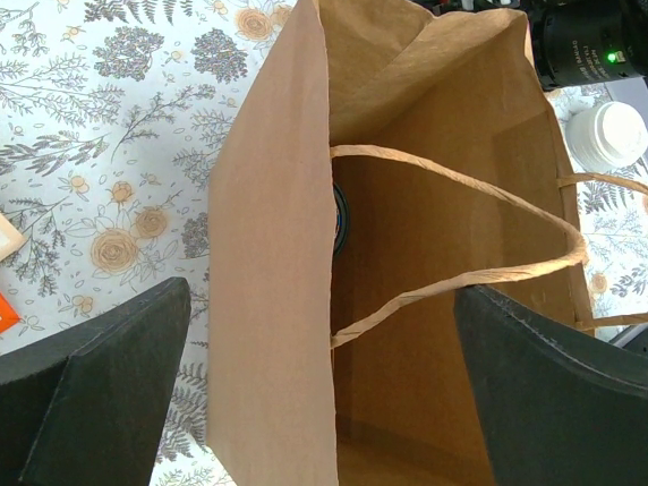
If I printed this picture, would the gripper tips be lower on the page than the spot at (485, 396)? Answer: no
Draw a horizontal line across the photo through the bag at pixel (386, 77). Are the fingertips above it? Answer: no
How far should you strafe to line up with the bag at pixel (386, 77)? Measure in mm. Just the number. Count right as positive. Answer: 35
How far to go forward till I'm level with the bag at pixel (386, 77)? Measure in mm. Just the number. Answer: 169
